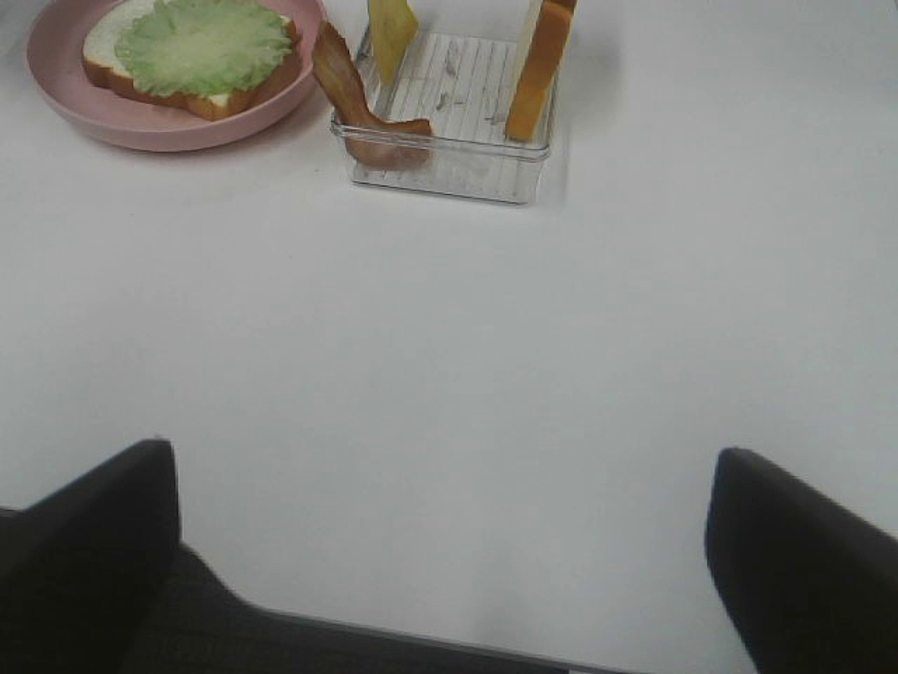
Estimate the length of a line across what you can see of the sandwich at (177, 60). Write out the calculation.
Physical size ~ 14.5 cm
Edges: (82, 60), (299, 60)
Size in the image = 299 - 82 = 217 px
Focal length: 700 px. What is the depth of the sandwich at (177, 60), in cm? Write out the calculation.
Distance = focal length * physical size / size in the image = 700 * 14.5 / 217 = 46.8 cm
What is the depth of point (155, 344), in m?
0.382
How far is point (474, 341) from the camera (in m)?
0.387
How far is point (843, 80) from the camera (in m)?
0.525
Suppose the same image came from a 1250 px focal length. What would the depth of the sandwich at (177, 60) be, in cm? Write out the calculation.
Distance = focal length * physical size / size in the image = 1250 * 14.5 / 217 = 83.5 cm
